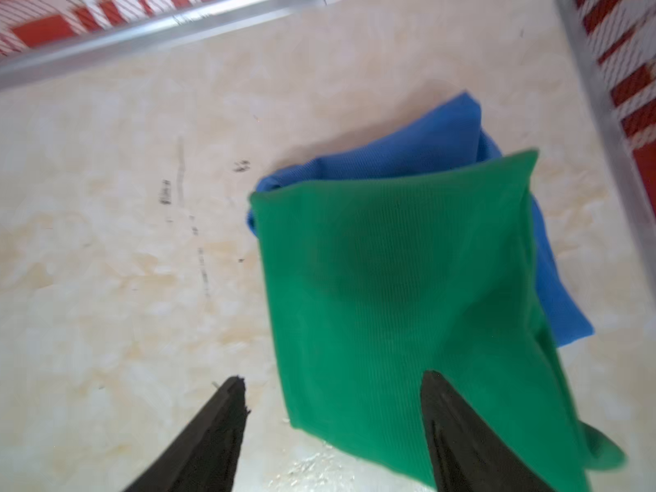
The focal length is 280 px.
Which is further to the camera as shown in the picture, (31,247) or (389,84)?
(31,247)

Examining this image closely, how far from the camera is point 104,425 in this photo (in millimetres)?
239

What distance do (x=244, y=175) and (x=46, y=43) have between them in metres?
0.31

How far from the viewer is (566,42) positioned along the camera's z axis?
0.23 metres

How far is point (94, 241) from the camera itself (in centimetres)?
26.2

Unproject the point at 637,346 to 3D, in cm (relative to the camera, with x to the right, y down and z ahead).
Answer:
(22.5, 6.8, 19.8)

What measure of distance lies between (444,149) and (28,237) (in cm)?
38.2

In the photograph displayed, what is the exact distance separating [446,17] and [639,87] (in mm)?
181

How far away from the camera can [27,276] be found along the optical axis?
10.45 inches

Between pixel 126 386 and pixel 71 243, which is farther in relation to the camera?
pixel 71 243

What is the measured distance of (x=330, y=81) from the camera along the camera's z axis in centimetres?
25.3

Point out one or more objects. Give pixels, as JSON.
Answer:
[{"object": "green cloth", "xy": [395, 277]}]

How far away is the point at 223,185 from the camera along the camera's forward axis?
0.25m

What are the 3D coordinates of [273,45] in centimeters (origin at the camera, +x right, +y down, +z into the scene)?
(-5.3, -18.3, 26.5)

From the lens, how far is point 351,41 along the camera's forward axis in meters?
0.26

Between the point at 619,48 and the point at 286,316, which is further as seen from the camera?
the point at 619,48

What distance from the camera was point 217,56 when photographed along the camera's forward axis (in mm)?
271

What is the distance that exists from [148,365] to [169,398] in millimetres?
33
